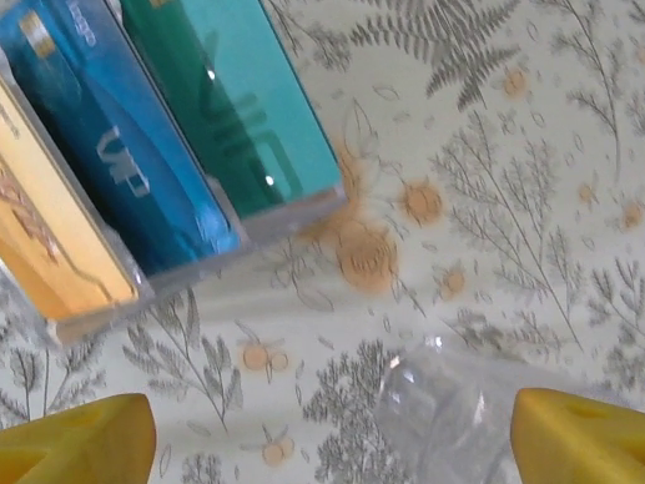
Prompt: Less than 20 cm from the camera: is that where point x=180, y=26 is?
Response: yes

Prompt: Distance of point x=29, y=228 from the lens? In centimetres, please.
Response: 16

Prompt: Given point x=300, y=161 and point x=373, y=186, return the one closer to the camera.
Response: point x=300, y=161

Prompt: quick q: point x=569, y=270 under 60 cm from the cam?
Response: yes

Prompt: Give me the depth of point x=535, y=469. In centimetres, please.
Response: 9

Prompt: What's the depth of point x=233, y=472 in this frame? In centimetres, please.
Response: 22

